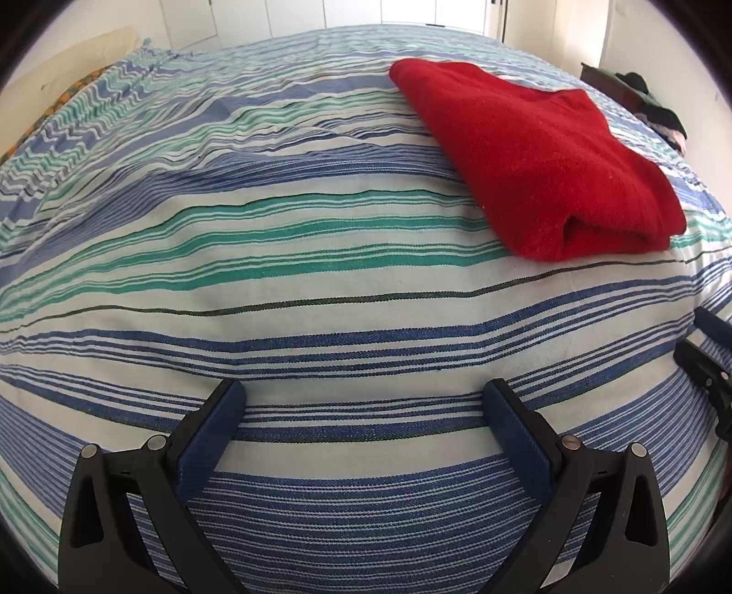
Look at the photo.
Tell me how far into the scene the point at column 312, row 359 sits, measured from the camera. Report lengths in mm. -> Depth: 98 mm.
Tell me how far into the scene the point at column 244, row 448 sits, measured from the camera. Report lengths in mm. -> Depth: 85 mm.
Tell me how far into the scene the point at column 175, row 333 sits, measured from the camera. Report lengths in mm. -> Depth: 102 mm.
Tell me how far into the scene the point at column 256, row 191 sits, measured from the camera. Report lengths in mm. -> Depth: 139 mm.
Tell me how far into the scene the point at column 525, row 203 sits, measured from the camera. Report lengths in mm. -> Depth: 100 mm.
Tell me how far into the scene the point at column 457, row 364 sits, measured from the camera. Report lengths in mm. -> Depth: 96 mm.
